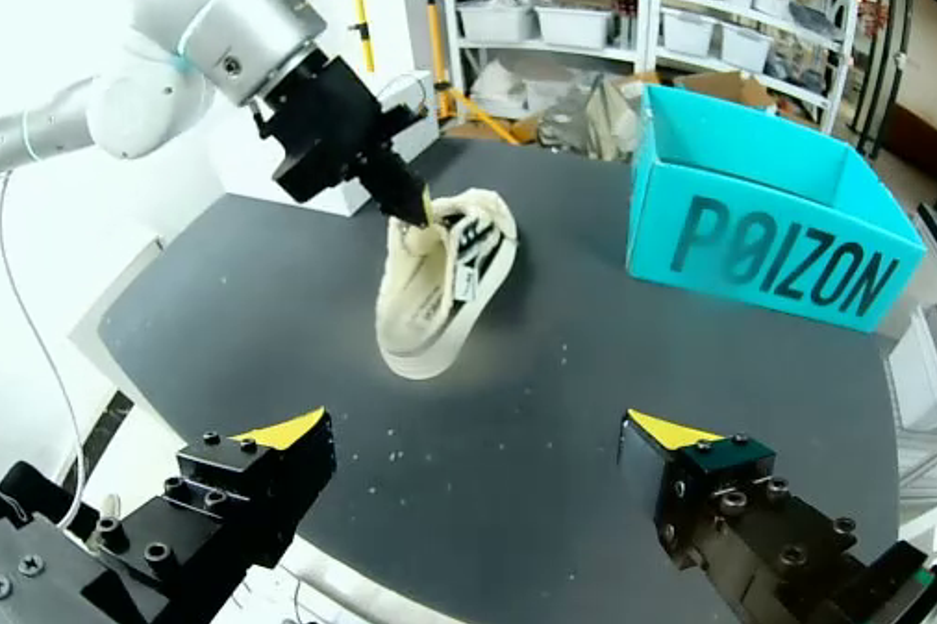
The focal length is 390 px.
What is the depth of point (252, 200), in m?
0.644
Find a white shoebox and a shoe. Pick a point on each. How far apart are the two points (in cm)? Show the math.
White shoebox: at (245, 158), depth ~ 58.5 cm
Shoe: at (426, 310), depth ~ 39.0 cm
Gap across the image ~ 44.3 cm
Depth gap = 58.5 - 39.0 = 19.5 cm
Distance = sqrt(gap across the image**2 + depth gap**2) = sqrt(44.3**2 + 19.5**2) = 48.4 cm
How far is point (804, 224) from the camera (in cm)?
30.0
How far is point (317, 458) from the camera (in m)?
0.094
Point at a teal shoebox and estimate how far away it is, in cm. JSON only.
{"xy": [760, 212], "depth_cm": 31.7}
